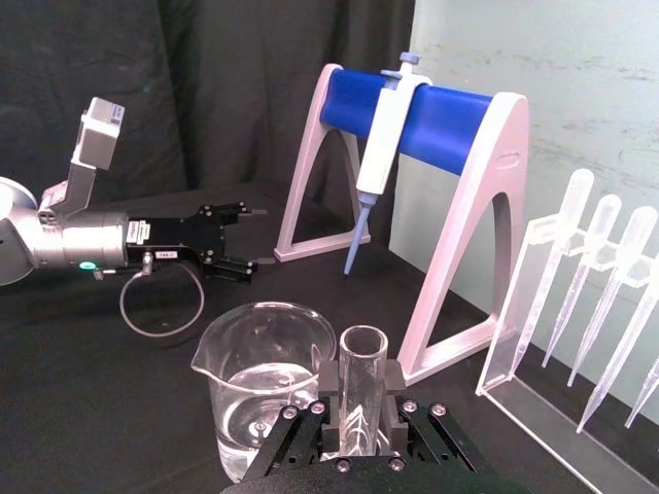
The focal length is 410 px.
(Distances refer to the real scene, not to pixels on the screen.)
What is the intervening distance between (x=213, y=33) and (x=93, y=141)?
20.94 inches

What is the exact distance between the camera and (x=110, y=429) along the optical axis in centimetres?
34.7

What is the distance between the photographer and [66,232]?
0.38m

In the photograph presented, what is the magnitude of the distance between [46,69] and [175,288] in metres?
0.43

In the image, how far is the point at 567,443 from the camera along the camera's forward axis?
0.35m

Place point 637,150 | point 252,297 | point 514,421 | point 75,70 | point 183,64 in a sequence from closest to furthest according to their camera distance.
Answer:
point 514,421
point 252,297
point 637,150
point 75,70
point 183,64

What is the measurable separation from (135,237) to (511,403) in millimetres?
404

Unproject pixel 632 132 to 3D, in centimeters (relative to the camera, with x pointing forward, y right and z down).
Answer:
(58.6, 44.4, -16.9)

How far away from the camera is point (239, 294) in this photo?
53.1 centimetres

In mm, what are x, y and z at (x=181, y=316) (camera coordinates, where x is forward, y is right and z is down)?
(485, -176, 82)

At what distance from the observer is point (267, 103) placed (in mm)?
839

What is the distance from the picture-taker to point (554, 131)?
679 mm

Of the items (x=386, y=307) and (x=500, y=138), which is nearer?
(x=500, y=138)

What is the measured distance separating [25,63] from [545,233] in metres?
0.76

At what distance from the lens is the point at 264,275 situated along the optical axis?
0.58 metres

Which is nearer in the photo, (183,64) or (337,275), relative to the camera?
(337,275)

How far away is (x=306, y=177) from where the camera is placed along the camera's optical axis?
574 mm

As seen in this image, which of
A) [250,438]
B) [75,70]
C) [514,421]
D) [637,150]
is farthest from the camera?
[75,70]

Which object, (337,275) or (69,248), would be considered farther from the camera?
(337,275)

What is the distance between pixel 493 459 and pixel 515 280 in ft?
0.51

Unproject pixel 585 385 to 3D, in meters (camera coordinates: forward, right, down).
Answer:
(0.420, 0.268, 0.144)

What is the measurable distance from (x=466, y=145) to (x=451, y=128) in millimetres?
26

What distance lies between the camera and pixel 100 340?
442mm
